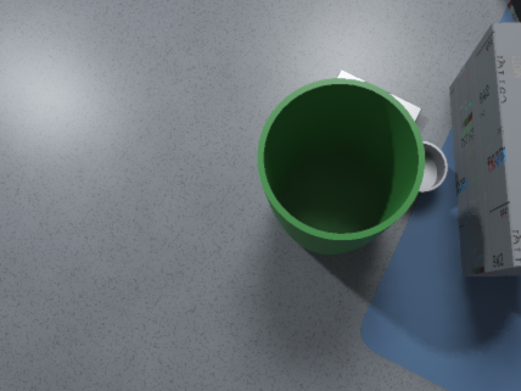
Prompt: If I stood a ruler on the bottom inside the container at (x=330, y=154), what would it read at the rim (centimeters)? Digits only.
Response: 11.8

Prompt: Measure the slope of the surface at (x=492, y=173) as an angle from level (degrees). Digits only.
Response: 90

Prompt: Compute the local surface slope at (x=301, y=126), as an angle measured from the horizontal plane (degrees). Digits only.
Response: 89

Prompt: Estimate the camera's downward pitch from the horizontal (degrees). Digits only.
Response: 78

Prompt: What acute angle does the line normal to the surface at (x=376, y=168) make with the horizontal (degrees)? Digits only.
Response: 4

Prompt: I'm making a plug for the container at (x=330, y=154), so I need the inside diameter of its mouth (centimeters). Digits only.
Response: 7.6

